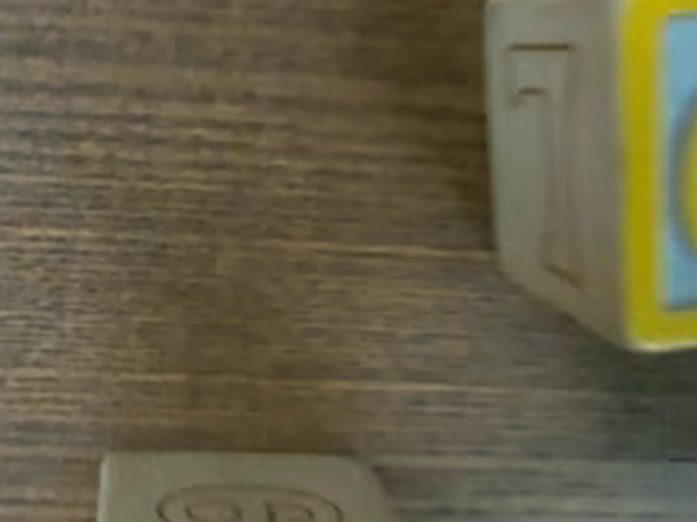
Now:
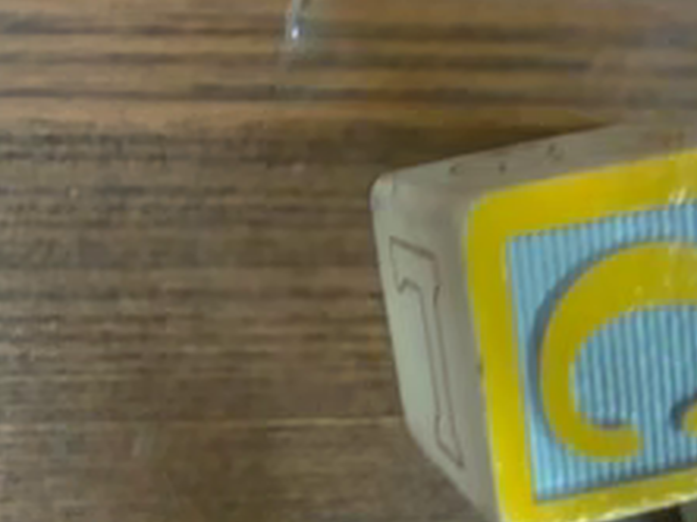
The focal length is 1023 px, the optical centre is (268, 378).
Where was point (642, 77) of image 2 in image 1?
out of view
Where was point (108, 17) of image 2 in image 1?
out of view
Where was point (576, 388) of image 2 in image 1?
out of view
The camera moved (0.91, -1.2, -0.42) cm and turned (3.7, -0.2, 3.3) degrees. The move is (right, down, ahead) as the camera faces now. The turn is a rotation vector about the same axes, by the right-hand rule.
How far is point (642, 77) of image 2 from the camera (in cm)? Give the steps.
Match in image 1: out of view, so can't triangulate
Estimated depth: about 10.8 cm
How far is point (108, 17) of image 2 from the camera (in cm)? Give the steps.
Match in image 1: out of view, so can't triangulate
Estimated depth: about 10.0 cm
